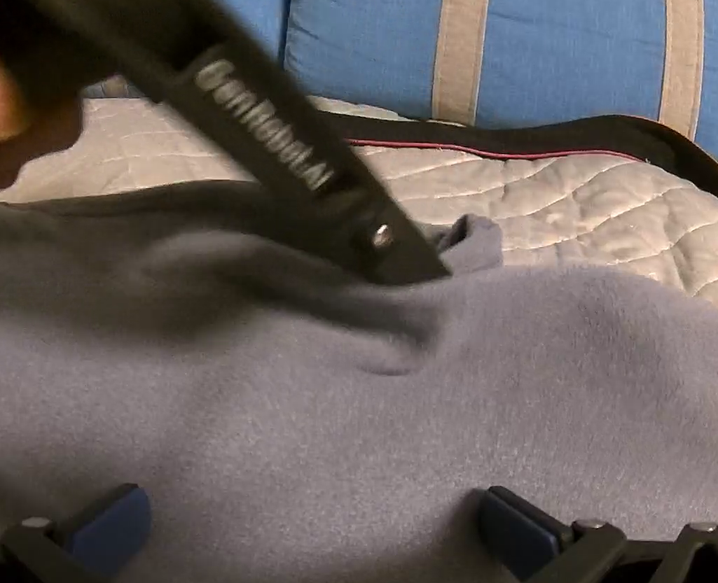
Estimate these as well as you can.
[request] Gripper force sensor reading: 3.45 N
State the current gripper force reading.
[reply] 3.45 N
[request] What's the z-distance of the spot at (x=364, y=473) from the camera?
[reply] 5.0 in
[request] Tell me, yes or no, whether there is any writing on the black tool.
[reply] Yes, there is pale lettering on the black tool.
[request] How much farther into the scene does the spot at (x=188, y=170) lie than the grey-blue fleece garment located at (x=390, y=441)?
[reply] 8.9 in
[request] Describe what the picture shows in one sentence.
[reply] A soft grey fabric item lies on a quilted beige surface in front of blue cushions with tan stripes, while a hand-held black tool reaches over it and gripper fingertips show at the bottom.
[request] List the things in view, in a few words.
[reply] Grey fabric, quilted beige cover, blue striped cushions, black strap, black tool, hand, gripper fingertips
